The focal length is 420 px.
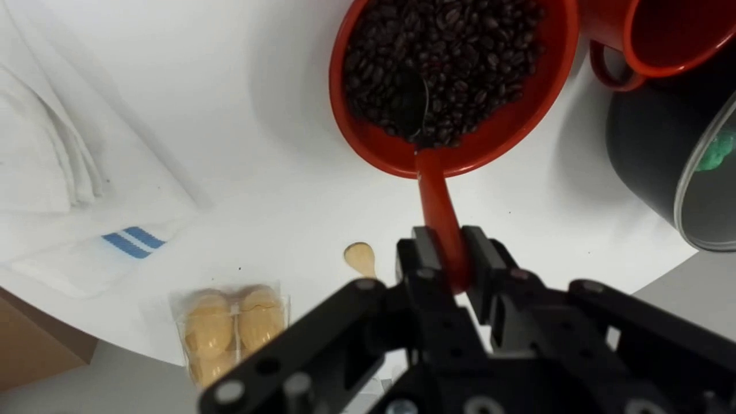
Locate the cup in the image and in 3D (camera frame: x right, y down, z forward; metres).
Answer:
(678, 40), at (0.206, -0.111, 0.281)

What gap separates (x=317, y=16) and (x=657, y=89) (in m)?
0.25

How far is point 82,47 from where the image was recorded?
26.0cm

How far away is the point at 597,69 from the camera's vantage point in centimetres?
32.3

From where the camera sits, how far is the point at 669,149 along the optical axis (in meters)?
0.30

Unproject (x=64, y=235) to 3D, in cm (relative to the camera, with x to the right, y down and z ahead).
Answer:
(-23.1, 2.2, 32.2)

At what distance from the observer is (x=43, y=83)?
0.821ft

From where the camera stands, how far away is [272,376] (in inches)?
3.50

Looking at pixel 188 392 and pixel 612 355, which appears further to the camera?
pixel 188 392

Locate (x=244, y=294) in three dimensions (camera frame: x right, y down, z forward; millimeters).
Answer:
(-125, 89, 429)

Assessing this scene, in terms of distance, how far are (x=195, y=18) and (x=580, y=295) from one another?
0.26 metres

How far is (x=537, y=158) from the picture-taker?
0.40m

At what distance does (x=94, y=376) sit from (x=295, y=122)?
2.561 feet

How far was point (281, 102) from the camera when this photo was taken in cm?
30.9

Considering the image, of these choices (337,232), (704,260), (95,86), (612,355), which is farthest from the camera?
(704,260)

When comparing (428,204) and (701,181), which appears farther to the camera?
(701,181)

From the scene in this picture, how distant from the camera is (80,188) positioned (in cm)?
29.7

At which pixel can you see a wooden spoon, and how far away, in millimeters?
(360, 259), 428 millimeters

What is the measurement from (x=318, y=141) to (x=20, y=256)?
24.4cm
